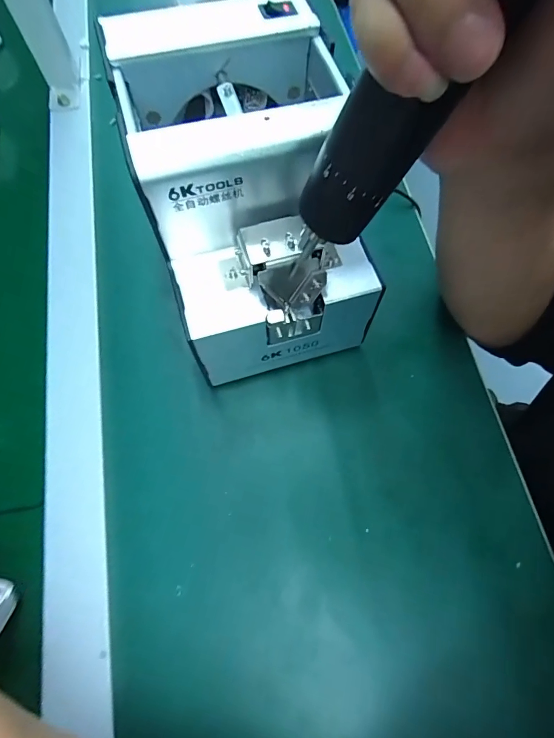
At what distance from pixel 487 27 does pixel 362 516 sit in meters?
0.261

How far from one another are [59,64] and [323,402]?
0.427 meters

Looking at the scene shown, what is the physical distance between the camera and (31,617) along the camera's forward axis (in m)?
0.250

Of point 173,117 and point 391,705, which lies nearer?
point 391,705

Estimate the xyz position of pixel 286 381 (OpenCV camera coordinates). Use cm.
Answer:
(0.9, 1.2, 30.4)

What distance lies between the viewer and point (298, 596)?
0.250 meters

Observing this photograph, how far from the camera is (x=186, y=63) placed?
23.3 cm

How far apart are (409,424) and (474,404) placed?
0.053 metres

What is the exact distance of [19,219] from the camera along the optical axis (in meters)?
0.471

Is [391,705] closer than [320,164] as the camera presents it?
No

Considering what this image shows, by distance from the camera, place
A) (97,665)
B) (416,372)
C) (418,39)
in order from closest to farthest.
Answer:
1. (418,39)
2. (97,665)
3. (416,372)

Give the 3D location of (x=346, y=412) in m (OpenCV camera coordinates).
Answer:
(0.056, 0.036, 0.302)

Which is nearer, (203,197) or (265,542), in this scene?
(203,197)

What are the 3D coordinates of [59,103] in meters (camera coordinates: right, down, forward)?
(-0.217, -0.264, 0.418)

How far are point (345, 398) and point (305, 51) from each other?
0.225 metres

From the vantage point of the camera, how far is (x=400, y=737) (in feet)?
0.657

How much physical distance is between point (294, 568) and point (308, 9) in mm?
346

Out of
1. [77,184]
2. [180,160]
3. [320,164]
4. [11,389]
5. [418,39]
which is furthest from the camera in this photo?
[11,389]

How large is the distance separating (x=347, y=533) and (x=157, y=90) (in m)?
0.309

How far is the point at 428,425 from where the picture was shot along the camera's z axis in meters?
0.294

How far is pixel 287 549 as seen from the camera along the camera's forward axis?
0.268 meters

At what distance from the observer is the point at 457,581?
0.248 metres

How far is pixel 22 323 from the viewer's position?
0.519 meters
